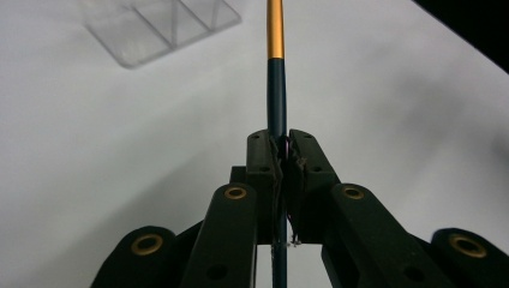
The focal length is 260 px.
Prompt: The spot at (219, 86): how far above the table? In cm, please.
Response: 0.0 centimeters.

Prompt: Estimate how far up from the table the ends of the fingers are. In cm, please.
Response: 6.9 centimeters.

